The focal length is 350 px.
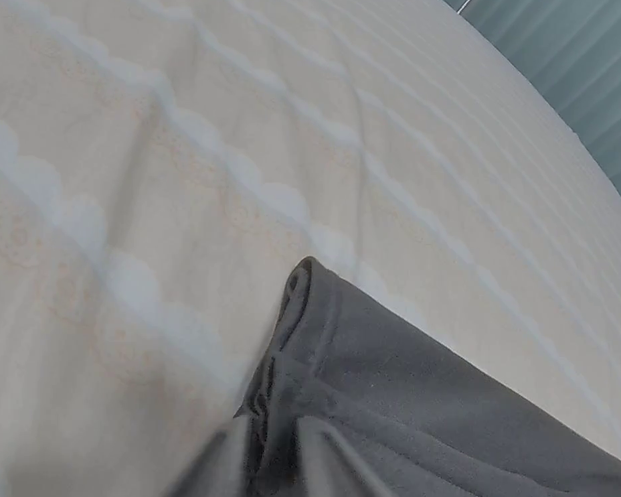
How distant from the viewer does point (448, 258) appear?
214 millimetres

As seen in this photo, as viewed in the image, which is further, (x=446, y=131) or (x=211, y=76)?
(x=446, y=131)

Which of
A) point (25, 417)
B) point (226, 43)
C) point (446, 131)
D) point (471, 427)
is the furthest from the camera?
point (446, 131)

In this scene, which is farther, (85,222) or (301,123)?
(301,123)

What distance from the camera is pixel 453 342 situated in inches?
7.10

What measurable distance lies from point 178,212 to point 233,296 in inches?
1.58

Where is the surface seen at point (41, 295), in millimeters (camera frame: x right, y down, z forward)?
(-84, 15, 89)

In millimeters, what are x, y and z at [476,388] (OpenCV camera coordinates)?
(81, 67, 155)

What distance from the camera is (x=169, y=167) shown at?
5.46 inches

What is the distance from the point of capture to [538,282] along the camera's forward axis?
0.896 ft

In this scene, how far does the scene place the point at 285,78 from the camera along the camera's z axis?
0.219 metres

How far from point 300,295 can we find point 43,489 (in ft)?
0.349

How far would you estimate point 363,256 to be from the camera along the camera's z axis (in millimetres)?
175

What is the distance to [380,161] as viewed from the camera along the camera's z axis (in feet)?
0.736

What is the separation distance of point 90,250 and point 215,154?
0.075m

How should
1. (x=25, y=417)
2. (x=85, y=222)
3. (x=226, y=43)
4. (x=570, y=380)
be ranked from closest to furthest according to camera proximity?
(x=25, y=417) → (x=85, y=222) → (x=226, y=43) → (x=570, y=380)

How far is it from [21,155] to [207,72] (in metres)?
0.116

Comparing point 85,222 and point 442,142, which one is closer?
point 85,222

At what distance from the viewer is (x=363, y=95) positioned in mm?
263

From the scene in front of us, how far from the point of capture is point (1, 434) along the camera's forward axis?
0.067 m

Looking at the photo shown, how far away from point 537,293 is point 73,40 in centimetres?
37.1

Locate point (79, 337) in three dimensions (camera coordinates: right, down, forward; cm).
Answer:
(-7.1, 2.8, 9.2)

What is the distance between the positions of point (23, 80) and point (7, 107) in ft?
0.070
